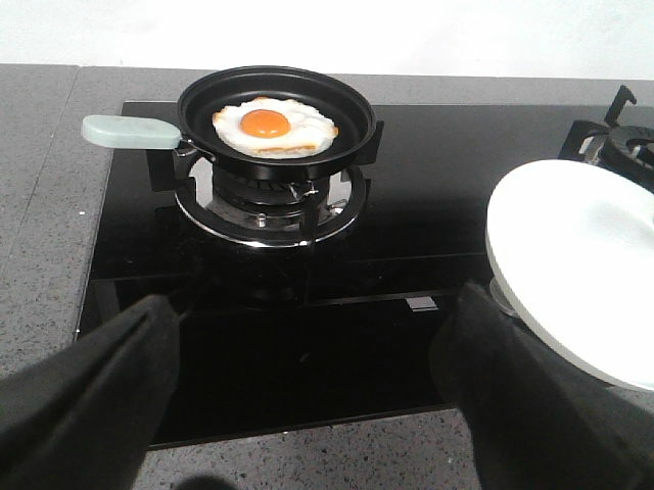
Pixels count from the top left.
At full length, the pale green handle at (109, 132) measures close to 6.3 cm.
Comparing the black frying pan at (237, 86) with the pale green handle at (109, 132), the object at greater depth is the black frying pan.
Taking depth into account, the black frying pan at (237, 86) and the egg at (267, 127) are 7.7 cm apart.
